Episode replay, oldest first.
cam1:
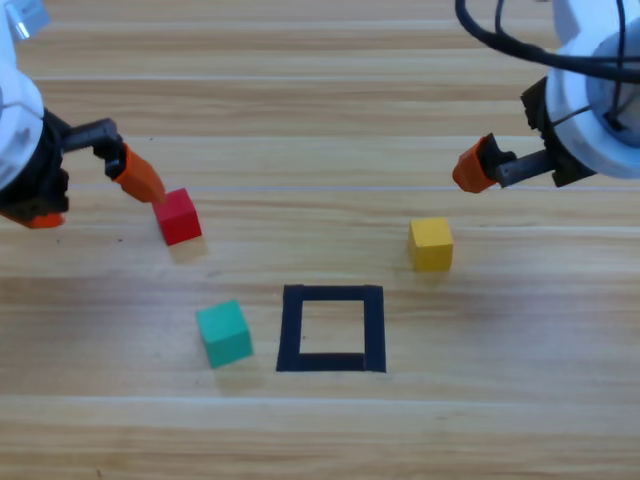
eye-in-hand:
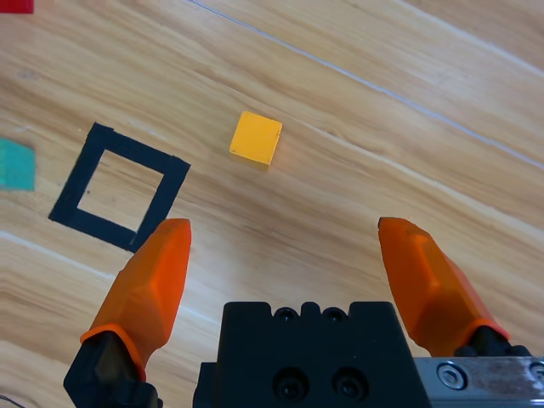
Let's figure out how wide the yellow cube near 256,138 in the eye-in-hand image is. 1.5 in
